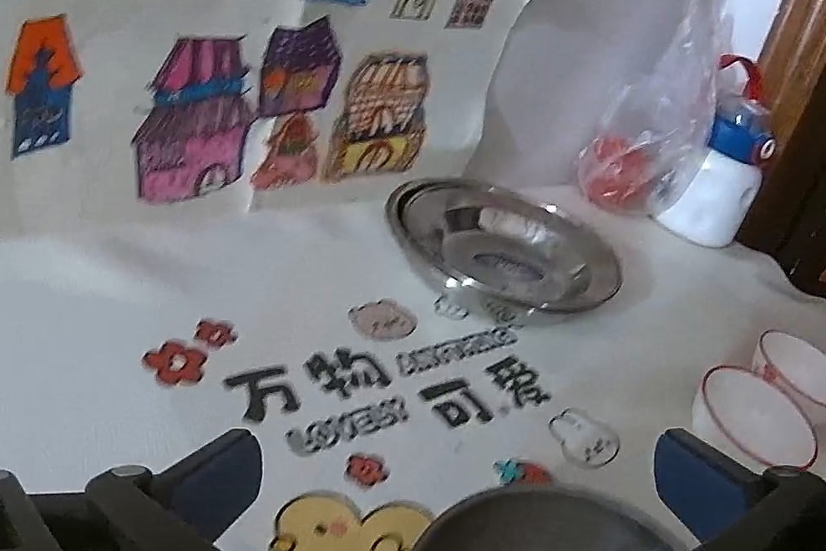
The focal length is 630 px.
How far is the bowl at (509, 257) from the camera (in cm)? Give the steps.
True span ≈ 15.7 cm
Opposite edges: (386, 217), (615, 293)
Apparent span = √((615 - 386)² + (293 - 217)²) = 241 px
Depth = focal length × true span / apparent span = 630 × 15.7 / 241 = 41.0 cm
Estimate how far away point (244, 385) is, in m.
0.283
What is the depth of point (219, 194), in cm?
39.2
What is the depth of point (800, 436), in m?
0.334
